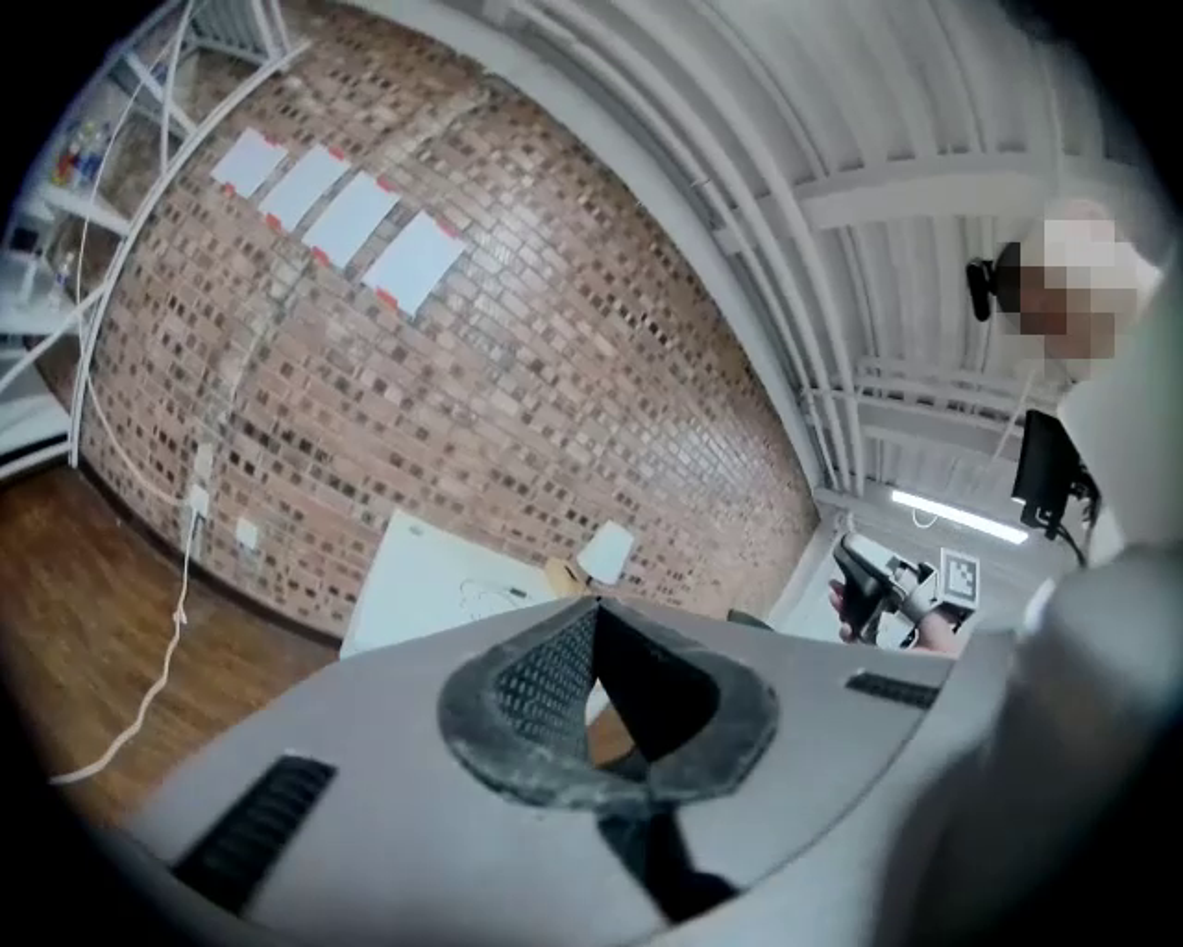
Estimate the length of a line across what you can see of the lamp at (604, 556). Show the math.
Actual size ≈ 19.6 cm
Edge pixels: (590, 576), (625, 531)
Size in the image = √((625 - 590)² + (576 - 531)²) = 57 px
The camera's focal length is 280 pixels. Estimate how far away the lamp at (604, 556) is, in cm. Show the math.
Distance from the camera = focal length · actual size / size in the image = 280 · 19.6 / 57 = 96.3 cm
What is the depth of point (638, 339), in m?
1.18
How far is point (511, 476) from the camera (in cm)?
106.5
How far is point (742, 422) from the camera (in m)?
1.69
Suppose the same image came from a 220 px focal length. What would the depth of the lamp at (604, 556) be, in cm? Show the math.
Distance from the camera = focal length · actual size / size in the image = 220 · 19.6 / 57 = 75.6 cm
